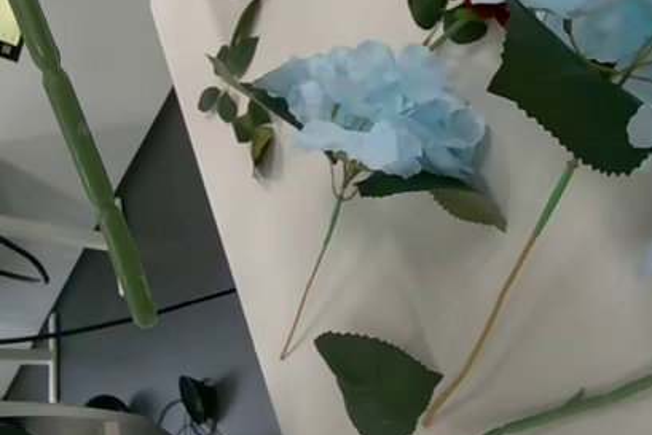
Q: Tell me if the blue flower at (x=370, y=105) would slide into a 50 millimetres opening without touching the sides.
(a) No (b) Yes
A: (a)
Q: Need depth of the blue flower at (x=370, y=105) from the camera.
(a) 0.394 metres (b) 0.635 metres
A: (a)
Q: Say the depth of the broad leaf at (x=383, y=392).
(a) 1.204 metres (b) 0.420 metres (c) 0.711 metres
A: (b)
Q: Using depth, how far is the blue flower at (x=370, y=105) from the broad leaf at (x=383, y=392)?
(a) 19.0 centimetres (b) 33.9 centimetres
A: (a)
